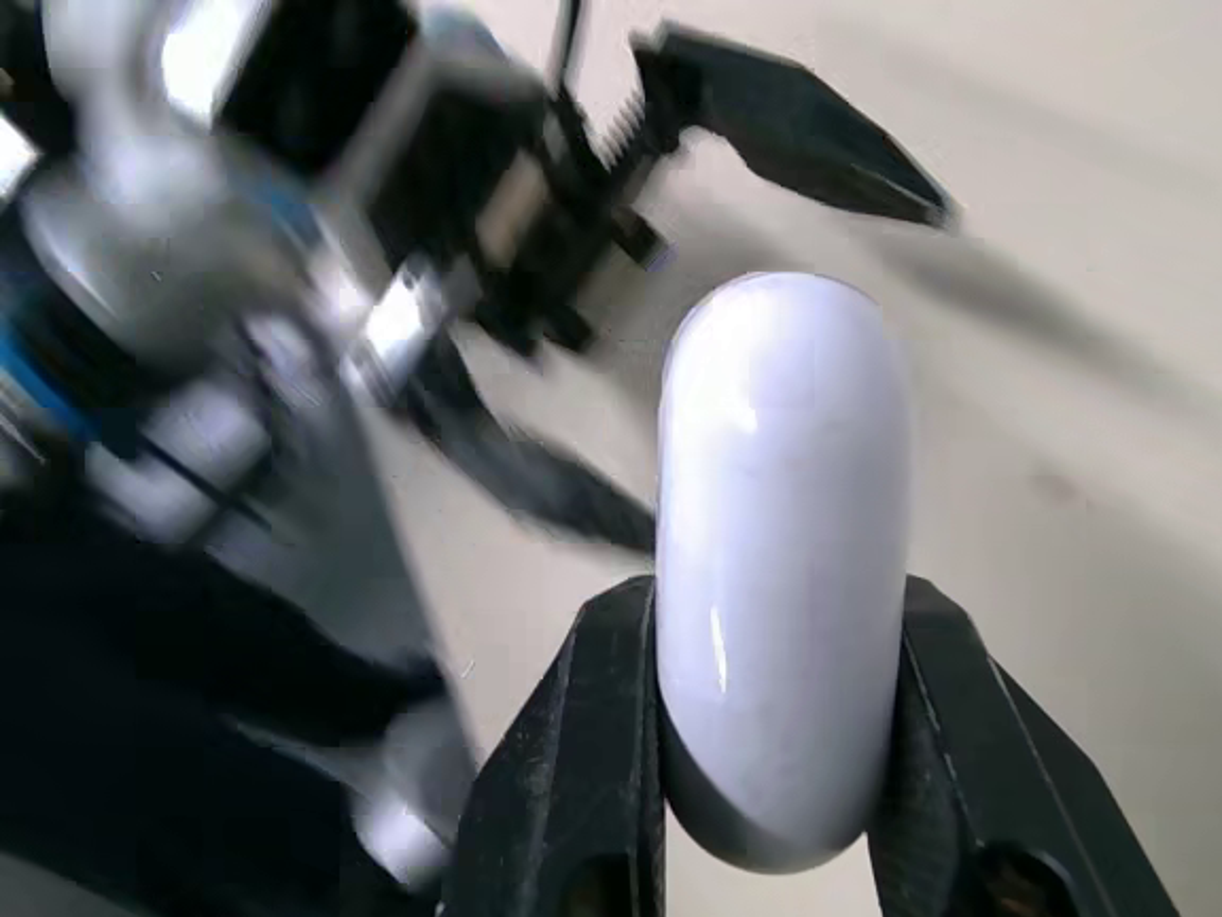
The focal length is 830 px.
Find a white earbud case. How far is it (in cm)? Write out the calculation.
Position in the image: (779, 565)
Opposite edges: (776, 871), (788, 273)
Span in the image = sqrt((788 - 776)^2 + (871 - 273)^2) = 598 px
Physical span ≈ 5.0 cm
Distance from the camera = focal length * physical span / span in the image = 830 * 5.0 / 598 = 6.9 cm
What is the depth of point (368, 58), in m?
0.153
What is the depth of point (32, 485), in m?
0.298
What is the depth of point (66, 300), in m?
0.228
